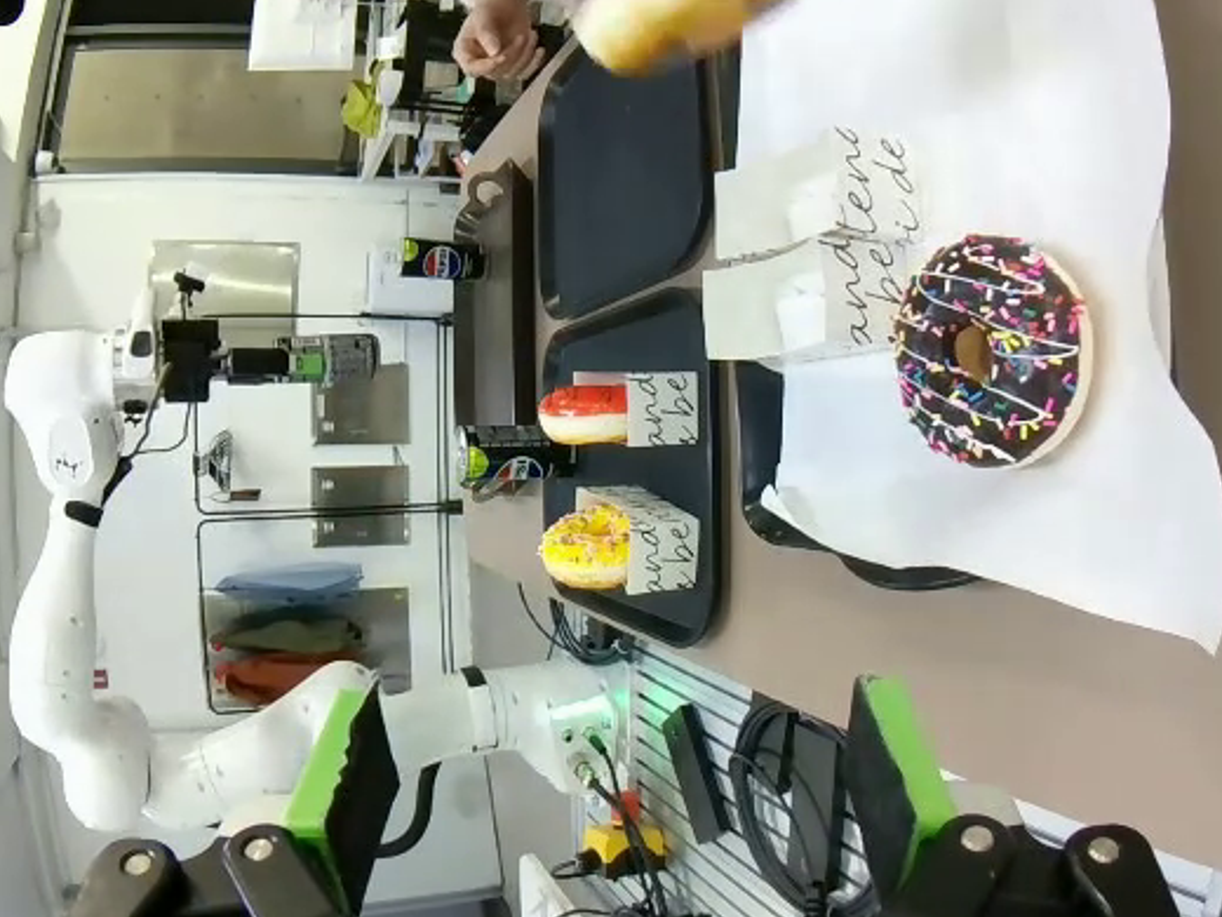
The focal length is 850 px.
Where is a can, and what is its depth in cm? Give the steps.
Pixel: (421, 257)
Edges: (402, 256), (484, 262)
Apparent span = sqrt((484 - 402)^2 + (262 - 256)^2) = 82 px
Real span: about 10.6 cm
Distance from the camera = focal length * real span / apparent span = 850 * 10.6 / 82 = 109.9 cm
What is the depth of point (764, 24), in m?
0.47
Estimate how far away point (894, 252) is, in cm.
39.4
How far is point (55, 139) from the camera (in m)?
2.71
